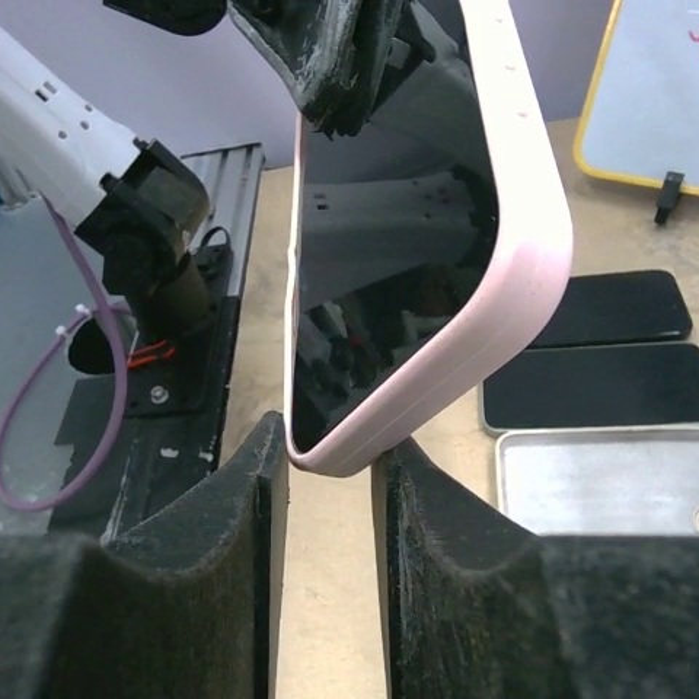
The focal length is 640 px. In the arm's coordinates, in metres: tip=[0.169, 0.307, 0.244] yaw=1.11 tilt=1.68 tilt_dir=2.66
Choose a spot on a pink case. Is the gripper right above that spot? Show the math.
Pink case: at (500, 321)
Spot straight below the gripper: (331, 424)
Offset right in the image ≈ 0.035 m
Offset up in the image ≈ -0.034 m (as if seen from straight overhead; perspective puts the point's pixel above the landing spot)
Image right, in the arm's axes = (cos(yaw), sin(yaw)) = (cos(1.11), sin(1.11)) = (0.445, 0.896)
Image up, in the arm's axes = (-sin(yaw), cos(yaw)) = (-0.896, 0.445)
Move = offset right × image right + offset up × image up = 0.035 × (0.445, 0.896) + (-0.034) × (-0.896, 0.445) = (0.046, 0.016) m
Target = tip + move = (0.169, 0.307) + (0.046, 0.016) = (0.215, 0.323) m
Length of the move = √(0.046² + 0.016²) = 0.049 m
Lined up (within 0.02 m)? 0.049 ≥ 0.02, so no
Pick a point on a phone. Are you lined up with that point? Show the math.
Phone: at (624, 385)
Spot straight below the gripper: (331, 424)
Offset right in the image ≈ 0.149 m
Offset up in the image ≈ 0.187 m
Image right, in the arm's axes = (cos(yaw), sin(yaw)) = (cos(1.11), sin(1.11)) = (0.445, 0.896)
Image up, in the arm's axes = (-sin(yaw), cos(yaw)) = (-0.896, 0.445)
Move = offset right × image right + offset up × image up = 0.149 × (0.445, 0.896) + 0.187 × (-0.896, 0.445) = (-0.101, 0.217) m
Target = tip + move = (0.169, 0.307) + (-0.101, 0.217) = (0.068, 0.524) m
Length of the move = √((-0.101)² + 0.217²) = 0.239 m
Lined up (within 0.02 m)? 0.239 ≥ 0.02, so no
